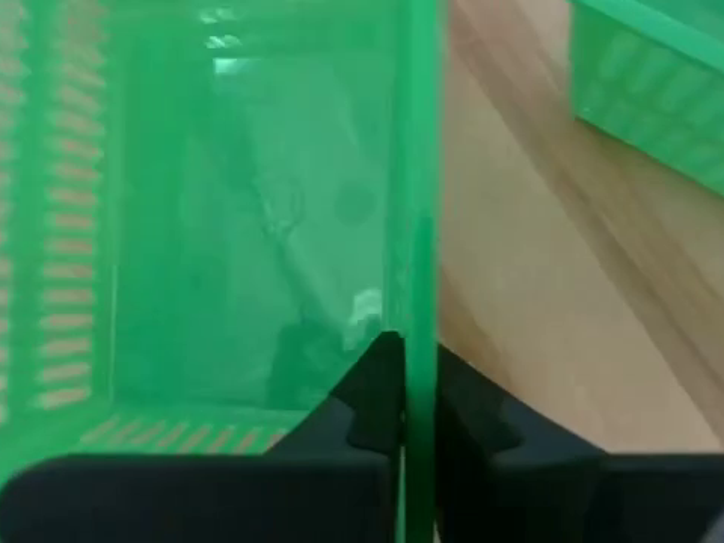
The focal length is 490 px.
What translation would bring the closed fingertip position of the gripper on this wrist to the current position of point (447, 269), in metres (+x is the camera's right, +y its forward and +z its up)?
(0.014, 0.031, 0.021)

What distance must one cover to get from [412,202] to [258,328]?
0.08 m

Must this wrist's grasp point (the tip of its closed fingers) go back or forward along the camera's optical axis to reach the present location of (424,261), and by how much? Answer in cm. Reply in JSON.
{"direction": "back", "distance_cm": 2.2}

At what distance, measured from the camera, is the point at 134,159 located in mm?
166

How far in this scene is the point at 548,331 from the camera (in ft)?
0.44

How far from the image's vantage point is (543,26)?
151 mm

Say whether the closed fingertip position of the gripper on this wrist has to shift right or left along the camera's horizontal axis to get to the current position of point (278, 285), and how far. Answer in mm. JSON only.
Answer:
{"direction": "left", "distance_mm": 36}

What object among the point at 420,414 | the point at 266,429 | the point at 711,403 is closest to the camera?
the point at 420,414

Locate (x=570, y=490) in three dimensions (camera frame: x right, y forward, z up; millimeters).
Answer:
(17, 40, -18)

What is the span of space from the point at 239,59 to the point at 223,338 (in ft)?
0.30

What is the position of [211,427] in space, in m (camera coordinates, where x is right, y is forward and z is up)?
(-0.046, 0.149, -0.048)

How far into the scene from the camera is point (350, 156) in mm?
152

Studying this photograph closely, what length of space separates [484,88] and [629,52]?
57 millimetres

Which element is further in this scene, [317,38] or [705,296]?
[317,38]

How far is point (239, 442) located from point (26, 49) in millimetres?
133

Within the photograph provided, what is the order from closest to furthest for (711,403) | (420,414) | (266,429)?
1. (420,414)
2. (711,403)
3. (266,429)

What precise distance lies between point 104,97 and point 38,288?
0.228ft

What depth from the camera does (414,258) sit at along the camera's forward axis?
0.289 feet

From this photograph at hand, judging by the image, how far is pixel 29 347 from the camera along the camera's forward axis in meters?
0.14

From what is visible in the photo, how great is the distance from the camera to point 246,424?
149 mm

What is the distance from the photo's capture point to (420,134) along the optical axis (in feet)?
0.30

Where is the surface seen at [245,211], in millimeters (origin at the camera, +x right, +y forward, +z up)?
(-38, 157, 19)

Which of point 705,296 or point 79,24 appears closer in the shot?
point 705,296

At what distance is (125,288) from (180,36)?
89 millimetres

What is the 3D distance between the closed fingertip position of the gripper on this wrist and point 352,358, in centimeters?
3.8

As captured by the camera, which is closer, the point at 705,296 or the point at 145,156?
the point at 705,296

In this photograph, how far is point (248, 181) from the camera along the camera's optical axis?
6.21 inches
